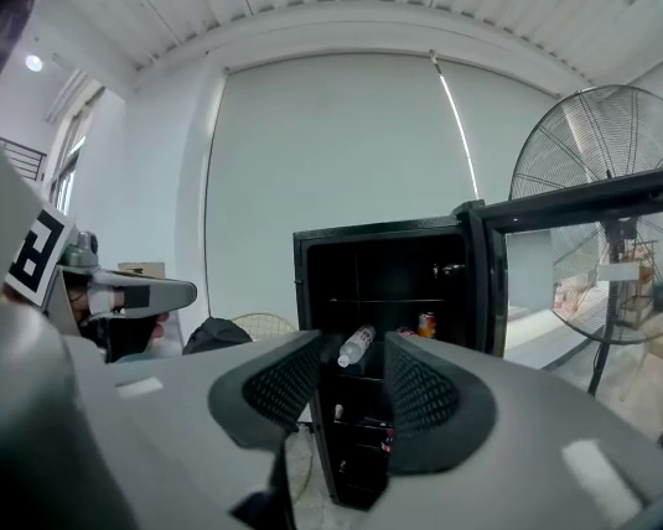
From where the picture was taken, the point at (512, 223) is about 20 centimetres away.
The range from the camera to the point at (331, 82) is 99 centimetres.
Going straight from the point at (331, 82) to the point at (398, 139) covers 68 centimetres.
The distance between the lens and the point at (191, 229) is 110 centimetres.
